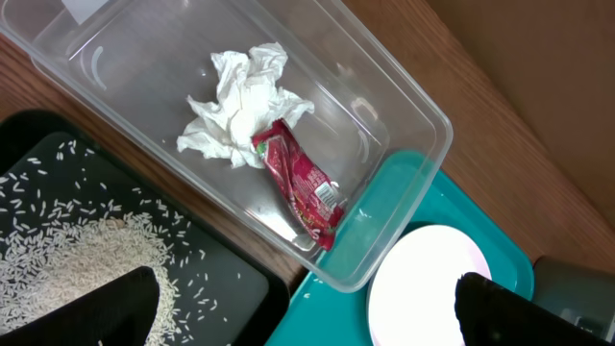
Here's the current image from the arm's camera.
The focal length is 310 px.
Determine the left-right offset of the white tissue from the fingertips. (in m)
Answer:
left by 0.049
Distance from the jaw tips to the red snack wrapper along the approach axis (m)?
Answer:
0.204
Tell me if the tool tip is pointed at the red snack wrapper with no more than 0.05 m of miss. (Y/N)
Answer:
N
